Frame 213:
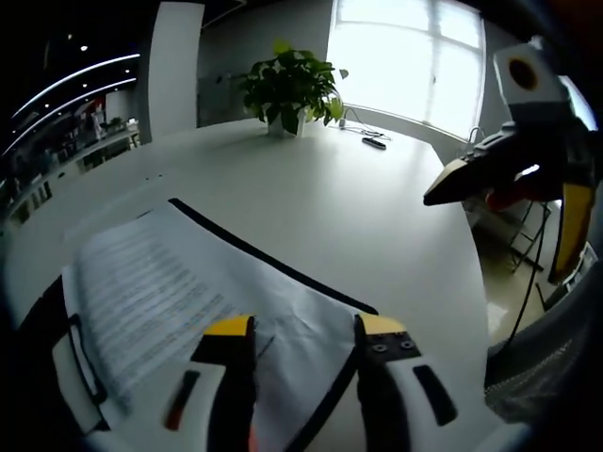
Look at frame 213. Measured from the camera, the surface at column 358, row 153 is 55.2 cm away.
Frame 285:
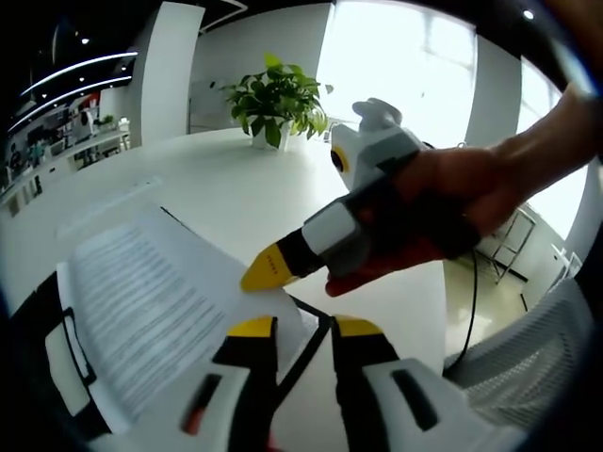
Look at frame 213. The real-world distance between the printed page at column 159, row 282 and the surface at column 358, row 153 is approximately 57.1 cm.
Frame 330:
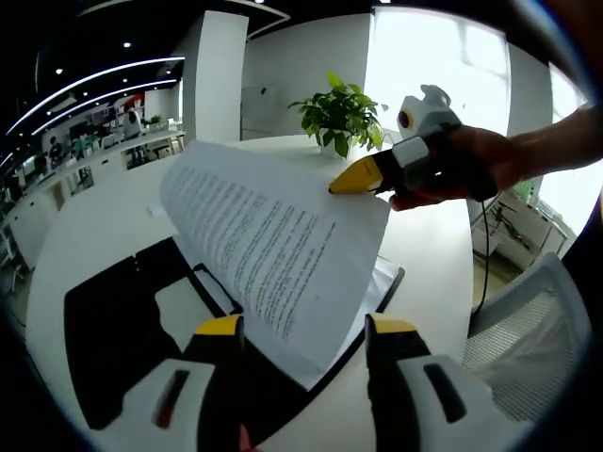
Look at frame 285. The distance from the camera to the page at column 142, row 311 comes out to 12.2 cm.
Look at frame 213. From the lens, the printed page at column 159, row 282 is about 13.7 cm away.
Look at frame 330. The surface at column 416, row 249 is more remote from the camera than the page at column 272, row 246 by 14.0 cm.
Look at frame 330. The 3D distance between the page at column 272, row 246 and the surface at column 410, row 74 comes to 253.9 cm.
